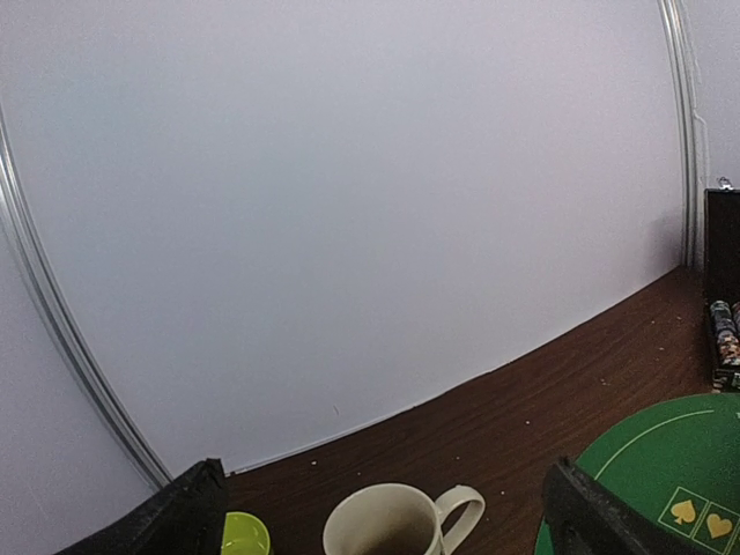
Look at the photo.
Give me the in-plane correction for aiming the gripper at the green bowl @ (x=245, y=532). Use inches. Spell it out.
Left seven inches; down thirteen inches
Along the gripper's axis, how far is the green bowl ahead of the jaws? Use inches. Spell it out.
Six inches
